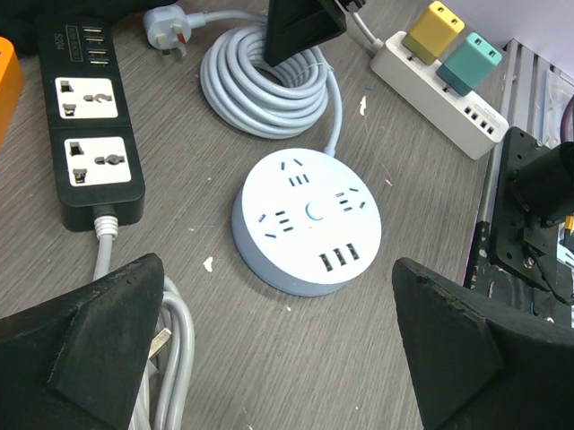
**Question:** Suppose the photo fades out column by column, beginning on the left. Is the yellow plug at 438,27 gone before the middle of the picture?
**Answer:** no

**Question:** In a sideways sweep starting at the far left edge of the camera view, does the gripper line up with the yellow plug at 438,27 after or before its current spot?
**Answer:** after

